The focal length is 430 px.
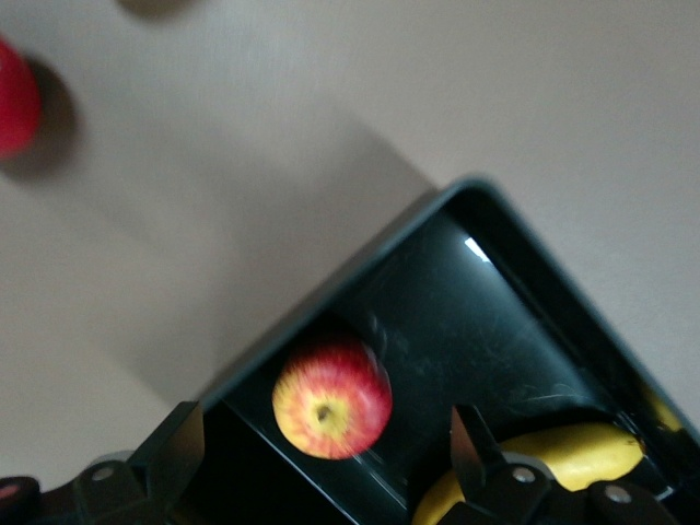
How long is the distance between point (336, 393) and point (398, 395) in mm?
88

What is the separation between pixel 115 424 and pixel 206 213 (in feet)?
0.61

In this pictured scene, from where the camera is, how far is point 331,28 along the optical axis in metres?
0.26

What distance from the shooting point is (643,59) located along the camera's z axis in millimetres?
255

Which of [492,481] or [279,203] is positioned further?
[279,203]

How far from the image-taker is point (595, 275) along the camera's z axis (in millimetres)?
287

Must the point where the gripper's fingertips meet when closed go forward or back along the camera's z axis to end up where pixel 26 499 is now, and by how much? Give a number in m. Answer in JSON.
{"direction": "back", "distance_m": 0.069}

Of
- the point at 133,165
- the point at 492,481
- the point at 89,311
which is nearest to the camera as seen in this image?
the point at 492,481

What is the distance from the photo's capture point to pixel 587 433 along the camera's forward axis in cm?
29.1

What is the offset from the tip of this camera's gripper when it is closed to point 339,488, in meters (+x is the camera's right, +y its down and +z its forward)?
(-0.001, 0.113, 0.170)

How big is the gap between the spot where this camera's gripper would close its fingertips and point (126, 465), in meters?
0.07

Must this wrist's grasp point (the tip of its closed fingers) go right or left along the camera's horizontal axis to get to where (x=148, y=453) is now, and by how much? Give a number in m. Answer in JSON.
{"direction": "left", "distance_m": 0.047}

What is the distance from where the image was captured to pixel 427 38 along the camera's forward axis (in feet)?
0.84

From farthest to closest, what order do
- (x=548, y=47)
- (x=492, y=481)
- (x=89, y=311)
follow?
(x=89, y=311)
(x=548, y=47)
(x=492, y=481)

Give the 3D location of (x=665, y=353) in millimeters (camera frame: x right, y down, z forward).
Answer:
(222, 62, 299)

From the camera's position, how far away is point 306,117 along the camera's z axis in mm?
270

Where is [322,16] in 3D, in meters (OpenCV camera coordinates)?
(-0.019, -0.152, 0.256)

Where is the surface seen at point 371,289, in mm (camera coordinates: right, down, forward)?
(12, 15, 294)

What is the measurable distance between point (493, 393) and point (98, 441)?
1.014 feet

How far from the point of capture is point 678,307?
0.29 meters

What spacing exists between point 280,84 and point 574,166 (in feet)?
0.64

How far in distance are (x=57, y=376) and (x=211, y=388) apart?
120mm

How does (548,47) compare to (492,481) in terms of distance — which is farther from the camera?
(548,47)

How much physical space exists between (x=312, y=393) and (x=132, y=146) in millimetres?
198

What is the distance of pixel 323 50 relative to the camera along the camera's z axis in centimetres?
26.0

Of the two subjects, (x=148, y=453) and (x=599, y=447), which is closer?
(x=148, y=453)

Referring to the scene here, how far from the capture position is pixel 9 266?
301mm
